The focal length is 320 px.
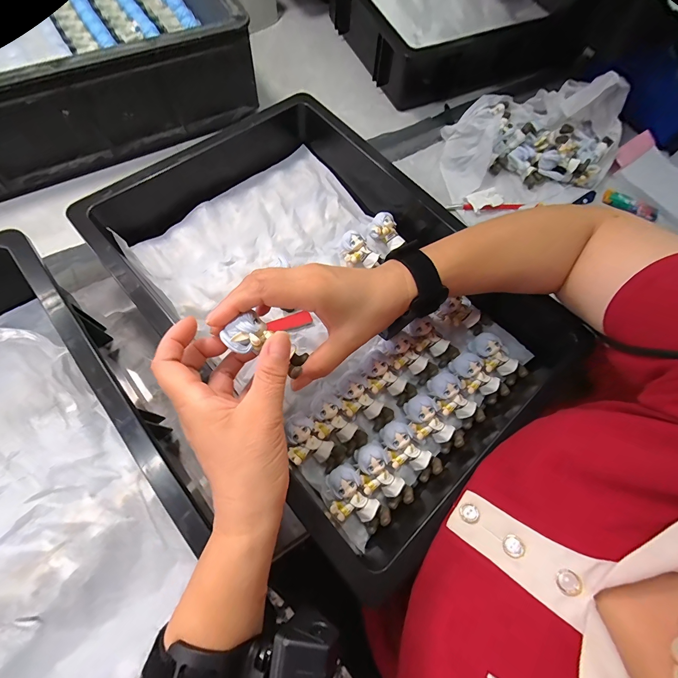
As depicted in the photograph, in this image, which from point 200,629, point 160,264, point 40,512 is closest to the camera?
point 200,629

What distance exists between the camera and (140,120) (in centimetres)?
42.8

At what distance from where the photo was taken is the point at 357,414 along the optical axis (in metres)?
0.324

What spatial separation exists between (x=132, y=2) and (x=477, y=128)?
54.7cm

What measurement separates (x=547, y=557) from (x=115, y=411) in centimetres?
31.1

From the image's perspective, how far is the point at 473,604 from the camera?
0.191 meters

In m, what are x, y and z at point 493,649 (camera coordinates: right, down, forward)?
(0.082, 0.165, 0.171)

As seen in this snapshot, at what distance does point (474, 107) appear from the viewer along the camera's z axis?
18.80 inches

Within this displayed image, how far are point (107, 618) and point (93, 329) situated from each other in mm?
252

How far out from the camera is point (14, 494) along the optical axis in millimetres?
263

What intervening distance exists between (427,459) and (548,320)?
0.189 m

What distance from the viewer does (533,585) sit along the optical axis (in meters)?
0.189

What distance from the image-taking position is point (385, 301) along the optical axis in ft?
0.804

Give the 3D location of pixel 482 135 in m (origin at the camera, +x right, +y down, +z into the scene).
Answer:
(0.196, -0.278, 0.437)

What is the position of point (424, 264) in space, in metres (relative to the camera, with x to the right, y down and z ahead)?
(0.070, -0.060, 0.260)

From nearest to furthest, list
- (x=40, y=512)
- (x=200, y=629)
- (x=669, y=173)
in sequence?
1. (x=200, y=629)
2. (x=40, y=512)
3. (x=669, y=173)

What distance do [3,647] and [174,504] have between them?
17.9cm

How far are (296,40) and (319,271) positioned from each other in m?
0.557

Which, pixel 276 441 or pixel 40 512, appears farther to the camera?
pixel 40 512

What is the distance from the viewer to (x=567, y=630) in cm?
16.7

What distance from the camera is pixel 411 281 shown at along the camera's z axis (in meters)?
0.257

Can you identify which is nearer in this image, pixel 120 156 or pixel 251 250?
pixel 251 250

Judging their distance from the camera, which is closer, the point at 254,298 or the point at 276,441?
the point at 276,441
